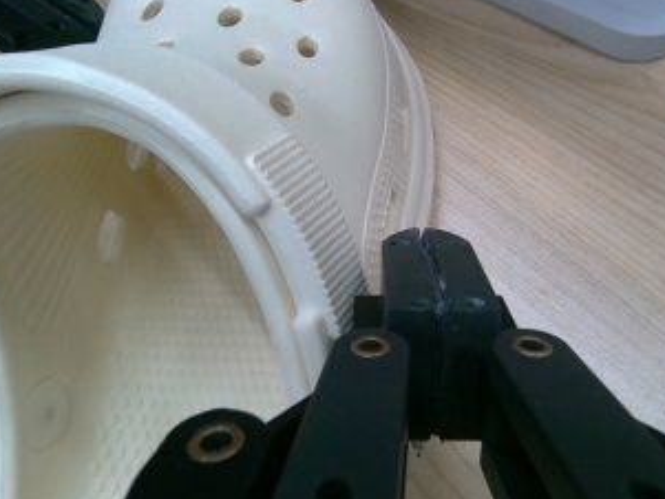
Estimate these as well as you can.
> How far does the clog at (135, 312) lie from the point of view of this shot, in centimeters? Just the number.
17.9
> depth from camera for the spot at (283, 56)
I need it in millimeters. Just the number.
119
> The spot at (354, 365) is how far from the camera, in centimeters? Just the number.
6.8
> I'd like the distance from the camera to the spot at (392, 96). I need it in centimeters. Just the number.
14.7
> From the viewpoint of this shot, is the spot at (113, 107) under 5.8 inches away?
Yes.
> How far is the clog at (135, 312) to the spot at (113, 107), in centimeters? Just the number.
11.4
